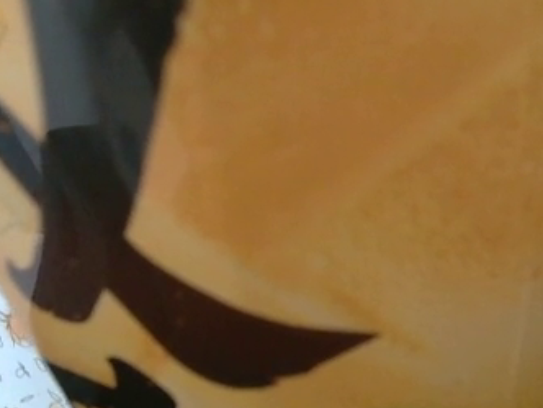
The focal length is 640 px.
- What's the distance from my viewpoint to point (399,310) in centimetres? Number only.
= 5.4
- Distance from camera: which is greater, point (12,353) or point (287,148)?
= point (12,353)
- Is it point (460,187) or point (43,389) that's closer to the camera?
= point (460,187)
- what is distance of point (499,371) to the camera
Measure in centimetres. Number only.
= 5.7
